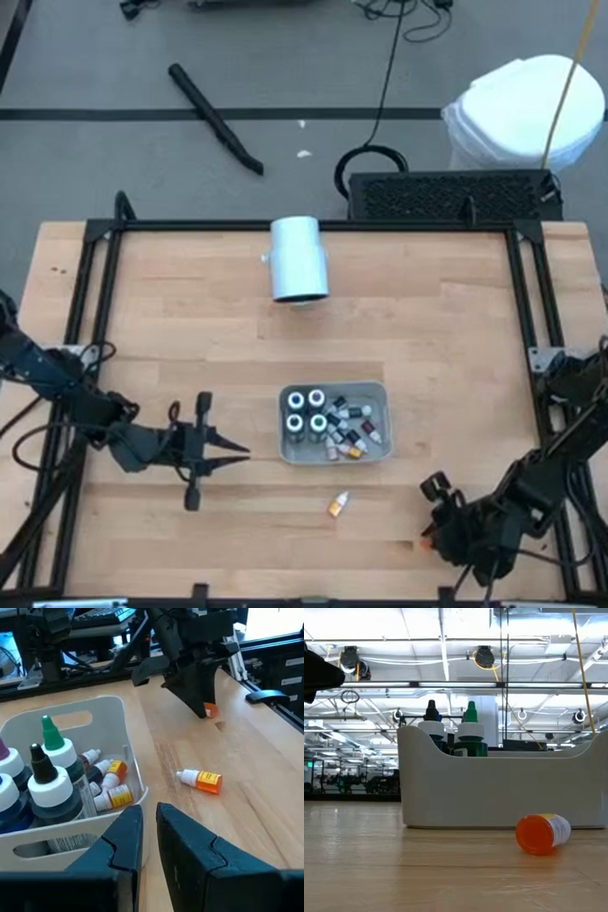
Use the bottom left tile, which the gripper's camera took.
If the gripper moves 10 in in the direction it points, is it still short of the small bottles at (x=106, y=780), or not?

No.

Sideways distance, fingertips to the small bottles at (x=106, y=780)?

My estimate is 1.0 in to the left.

